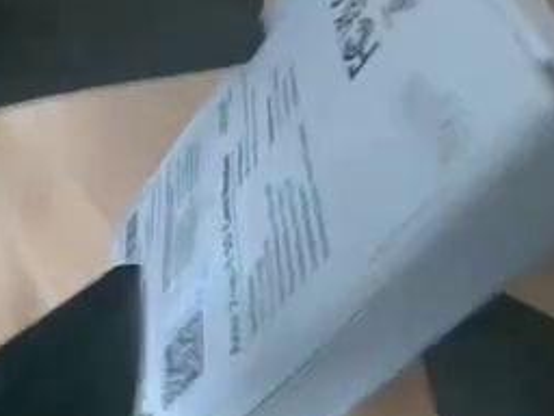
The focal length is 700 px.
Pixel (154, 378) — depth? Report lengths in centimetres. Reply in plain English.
It's roughly 11.5 cm from the lens.
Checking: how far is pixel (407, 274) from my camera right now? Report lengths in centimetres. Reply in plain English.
It's 8.0 cm away.
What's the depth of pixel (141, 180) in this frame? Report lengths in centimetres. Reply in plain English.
Maybe 16.9 cm.
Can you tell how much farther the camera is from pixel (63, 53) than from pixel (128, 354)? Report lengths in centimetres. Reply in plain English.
That's about 3.7 cm.
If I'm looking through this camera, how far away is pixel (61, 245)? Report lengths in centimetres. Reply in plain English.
19.7 cm from the camera.
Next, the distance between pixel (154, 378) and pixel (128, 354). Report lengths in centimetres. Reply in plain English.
It comes to 2.8 cm.
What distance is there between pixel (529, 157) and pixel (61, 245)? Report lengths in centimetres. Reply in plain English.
It comes to 15.3 cm.
